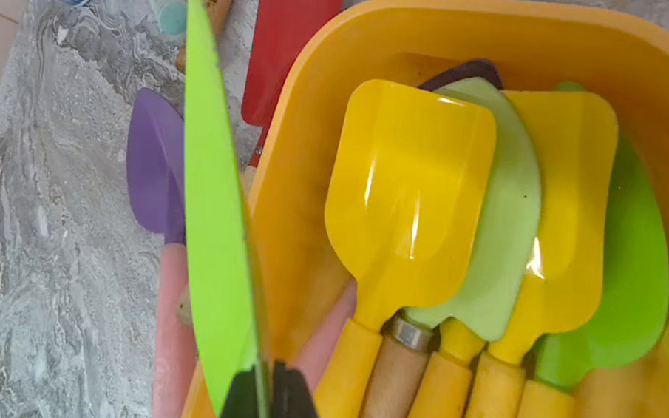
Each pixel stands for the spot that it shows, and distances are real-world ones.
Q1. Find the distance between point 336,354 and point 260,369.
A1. about 14.8 centimeters

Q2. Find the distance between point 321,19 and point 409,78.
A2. about 6.9 centimeters

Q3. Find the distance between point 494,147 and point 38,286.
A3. about 39.8 centimeters

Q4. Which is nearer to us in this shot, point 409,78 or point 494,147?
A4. point 494,147

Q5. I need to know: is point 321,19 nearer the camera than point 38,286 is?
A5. yep

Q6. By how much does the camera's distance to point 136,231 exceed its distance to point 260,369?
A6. about 27.9 centimeters

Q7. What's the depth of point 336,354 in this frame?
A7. about 23.3 centimeters

